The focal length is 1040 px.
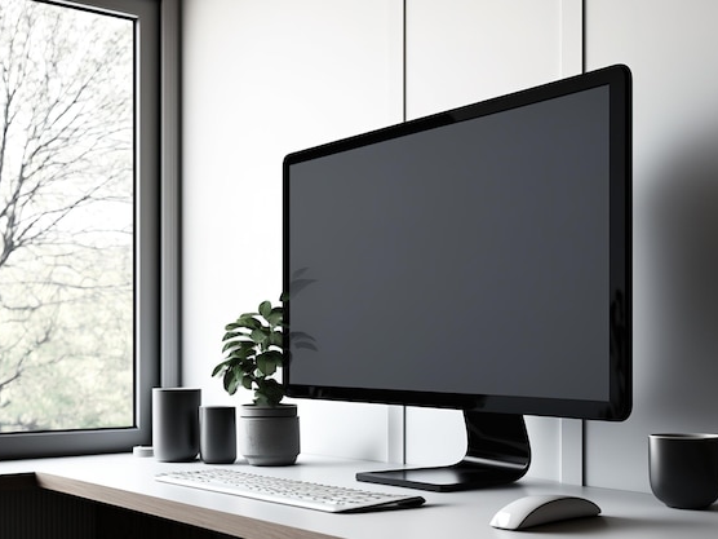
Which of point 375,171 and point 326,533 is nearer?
point 326,533

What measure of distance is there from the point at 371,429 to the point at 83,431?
2.86 ft

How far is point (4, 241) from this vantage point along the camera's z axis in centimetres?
265

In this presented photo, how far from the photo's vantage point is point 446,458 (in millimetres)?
2071

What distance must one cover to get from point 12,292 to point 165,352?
1.46 feet

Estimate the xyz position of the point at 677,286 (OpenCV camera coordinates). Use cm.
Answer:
(50, 3, 165)

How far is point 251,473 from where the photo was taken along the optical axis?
1.97 metres

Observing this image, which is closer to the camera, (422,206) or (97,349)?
(422,206)

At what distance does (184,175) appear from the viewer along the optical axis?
2.93 meters

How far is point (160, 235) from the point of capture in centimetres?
290

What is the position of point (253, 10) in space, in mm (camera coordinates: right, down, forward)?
(-272, -667, 2693)

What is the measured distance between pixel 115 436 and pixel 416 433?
3.22ft

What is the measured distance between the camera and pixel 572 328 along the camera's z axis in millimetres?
1537

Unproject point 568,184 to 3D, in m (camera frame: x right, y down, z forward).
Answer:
(0.31, -0.13, 1.55)

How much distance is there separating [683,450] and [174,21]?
2044 millimetres

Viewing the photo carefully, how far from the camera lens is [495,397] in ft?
5.45

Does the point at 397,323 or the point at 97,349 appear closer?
the point at 397,323

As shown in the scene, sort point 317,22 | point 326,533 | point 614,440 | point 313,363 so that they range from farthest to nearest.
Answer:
1. point 317,22
2. point 313,363
3. point 614,440
4. point 326,533

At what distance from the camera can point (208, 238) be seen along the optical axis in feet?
9.20

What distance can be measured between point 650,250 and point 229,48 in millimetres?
1469

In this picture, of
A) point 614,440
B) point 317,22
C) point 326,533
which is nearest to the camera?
point 326,533

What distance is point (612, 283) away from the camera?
147cm

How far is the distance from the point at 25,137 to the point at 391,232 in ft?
4.10
